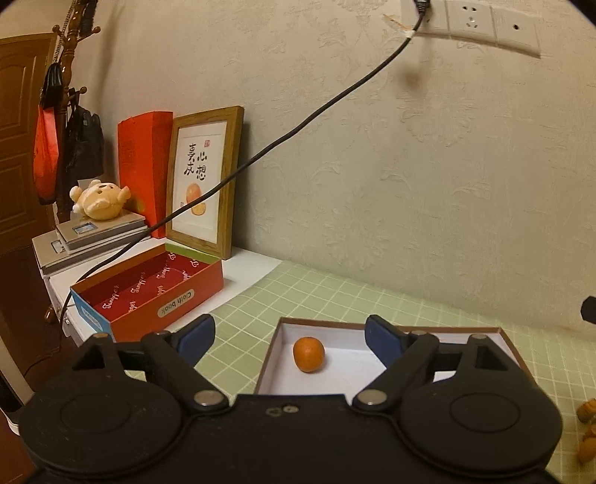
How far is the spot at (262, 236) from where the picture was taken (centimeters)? 66.5
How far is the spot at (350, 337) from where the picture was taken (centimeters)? 35.2
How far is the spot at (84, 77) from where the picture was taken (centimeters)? 102.7
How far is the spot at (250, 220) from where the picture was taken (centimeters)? 66.8
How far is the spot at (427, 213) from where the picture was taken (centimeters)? 45.2
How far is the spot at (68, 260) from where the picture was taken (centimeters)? 54.1
